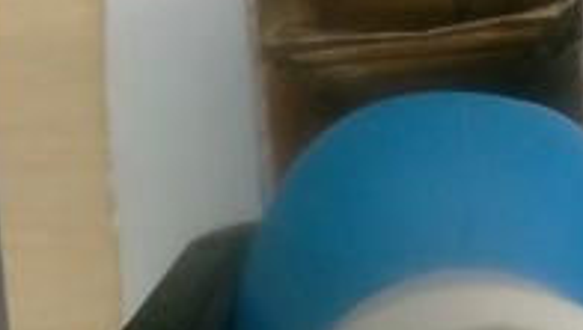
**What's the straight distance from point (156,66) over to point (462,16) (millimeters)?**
Just about 179 mm.

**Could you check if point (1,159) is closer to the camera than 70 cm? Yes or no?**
yes

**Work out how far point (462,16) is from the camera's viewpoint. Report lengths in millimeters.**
Approximately 357 mm.

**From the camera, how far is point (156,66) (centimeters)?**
Roughly 39.8 cm.

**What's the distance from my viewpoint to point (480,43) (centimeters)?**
Maybe 23.0 cm.

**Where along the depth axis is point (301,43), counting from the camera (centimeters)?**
It's about 21.8 cm away.

